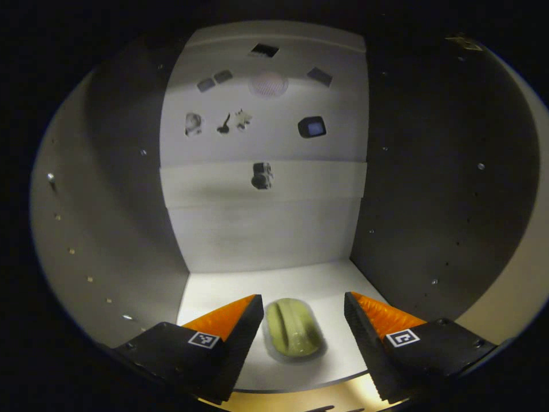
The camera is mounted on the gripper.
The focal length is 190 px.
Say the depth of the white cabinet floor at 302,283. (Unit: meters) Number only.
0.312
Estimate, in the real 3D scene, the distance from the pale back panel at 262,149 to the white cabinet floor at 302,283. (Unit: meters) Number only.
0.278
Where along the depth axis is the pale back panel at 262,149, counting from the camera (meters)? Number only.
0.277
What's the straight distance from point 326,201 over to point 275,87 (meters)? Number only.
0.245
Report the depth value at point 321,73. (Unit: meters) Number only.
0.230
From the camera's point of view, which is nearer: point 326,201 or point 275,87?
point 275,87
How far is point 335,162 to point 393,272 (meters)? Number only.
0.243
